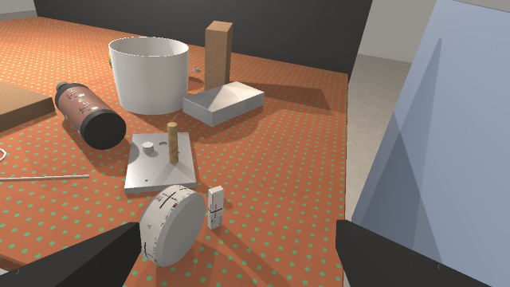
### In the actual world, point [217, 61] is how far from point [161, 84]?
approximately 169 millimetres

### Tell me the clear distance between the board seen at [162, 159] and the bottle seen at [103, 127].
approximately 13 millimetres

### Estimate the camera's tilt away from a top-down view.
approximately 59°

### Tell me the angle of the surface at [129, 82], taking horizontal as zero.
approximately 88°

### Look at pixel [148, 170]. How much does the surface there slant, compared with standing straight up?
approximately 90°

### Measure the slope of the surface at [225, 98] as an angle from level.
approximately 0°

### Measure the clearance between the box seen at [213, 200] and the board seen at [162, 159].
approximately 76 millimetres

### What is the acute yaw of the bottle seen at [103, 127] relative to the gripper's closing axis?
approximately 46°

